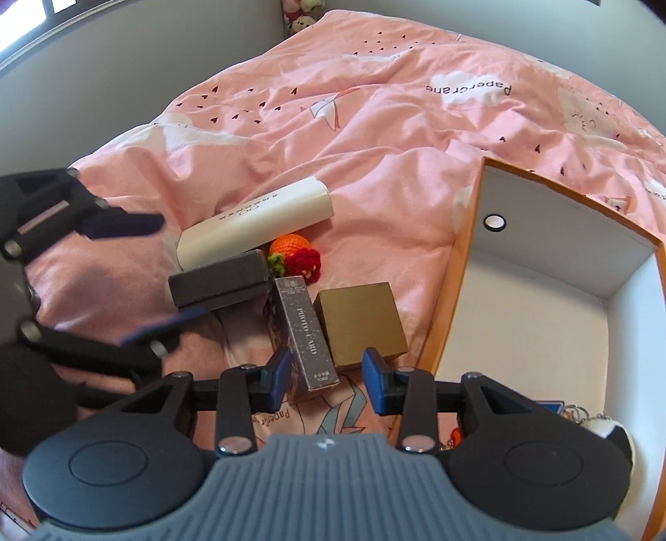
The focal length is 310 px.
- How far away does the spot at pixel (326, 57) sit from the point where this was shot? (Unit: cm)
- I'd say 60.8 centimeters.
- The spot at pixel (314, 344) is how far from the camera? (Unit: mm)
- Roughly 217 millimeters.
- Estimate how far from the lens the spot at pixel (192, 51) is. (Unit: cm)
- The spot at pixel (192, 51) sits about 113.5 centimeters away.
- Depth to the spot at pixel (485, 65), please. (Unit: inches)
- Close to 18.0 inches.
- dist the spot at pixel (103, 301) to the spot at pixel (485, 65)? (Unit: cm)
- That's roughly 70.6 centimeters.
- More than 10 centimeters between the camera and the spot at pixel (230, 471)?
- No.
